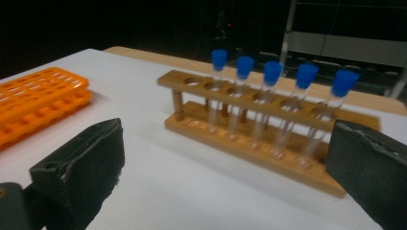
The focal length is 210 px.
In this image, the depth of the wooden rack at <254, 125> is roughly 25.1 centimetres.
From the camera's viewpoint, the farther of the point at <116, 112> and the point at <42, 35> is the point at <42, 35>.
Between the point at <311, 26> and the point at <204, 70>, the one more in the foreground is the point at <204, 70>.
